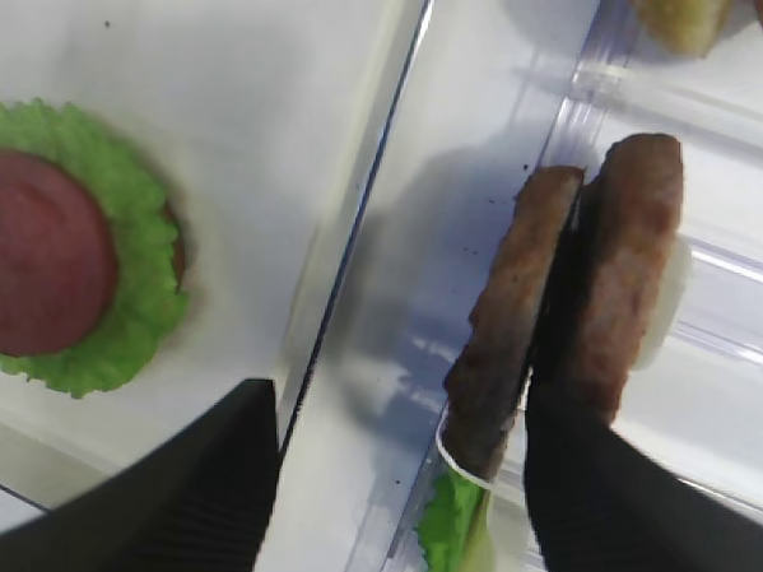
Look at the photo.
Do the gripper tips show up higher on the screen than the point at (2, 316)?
No.
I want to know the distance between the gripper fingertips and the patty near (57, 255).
0.182 m.
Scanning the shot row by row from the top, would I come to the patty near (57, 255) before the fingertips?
Yes.
